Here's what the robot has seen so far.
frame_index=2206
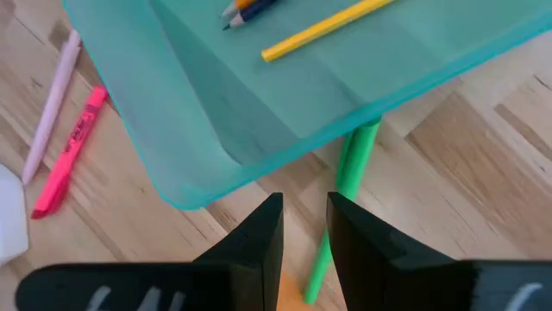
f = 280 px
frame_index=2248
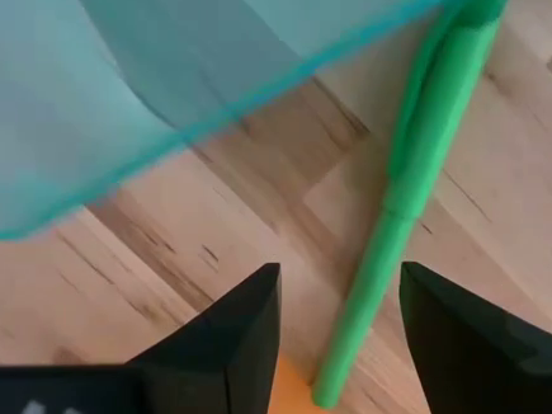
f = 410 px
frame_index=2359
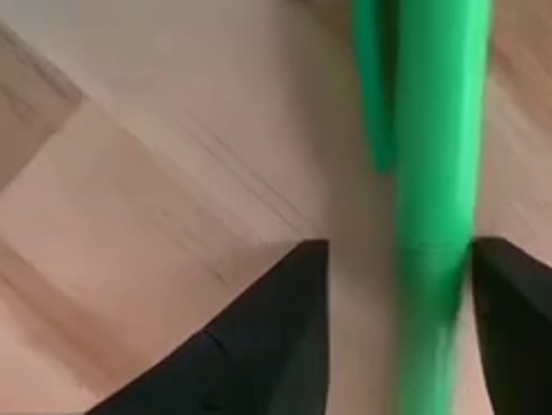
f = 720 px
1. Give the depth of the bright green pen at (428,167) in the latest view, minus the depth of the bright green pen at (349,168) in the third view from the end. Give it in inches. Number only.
-2.8
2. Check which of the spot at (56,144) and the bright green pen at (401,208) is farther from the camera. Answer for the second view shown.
spot at (56,144)
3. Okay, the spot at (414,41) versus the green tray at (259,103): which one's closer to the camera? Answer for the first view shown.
spot at (414,41)
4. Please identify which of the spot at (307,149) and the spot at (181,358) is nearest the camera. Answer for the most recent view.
spot at (181,358)
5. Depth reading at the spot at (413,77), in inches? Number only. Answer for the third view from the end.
6.4
